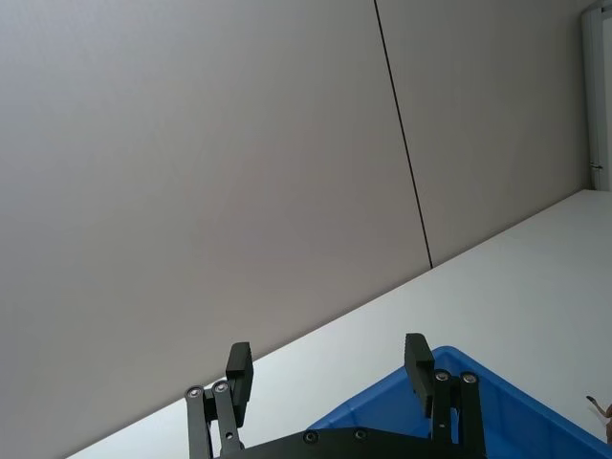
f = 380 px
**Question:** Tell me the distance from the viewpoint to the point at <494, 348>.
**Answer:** Around 46 centimeters.

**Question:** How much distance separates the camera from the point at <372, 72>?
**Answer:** Around 58 centimeters.

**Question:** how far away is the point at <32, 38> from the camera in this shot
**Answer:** Around 41 centimeters.

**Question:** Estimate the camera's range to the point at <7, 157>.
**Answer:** Around 41 centimeters.

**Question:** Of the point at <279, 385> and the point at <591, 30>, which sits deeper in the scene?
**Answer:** The point at <591, 30>.

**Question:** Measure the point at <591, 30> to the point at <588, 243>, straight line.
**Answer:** Around 41 centimeters.

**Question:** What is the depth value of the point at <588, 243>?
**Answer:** Around 61 centimeters.

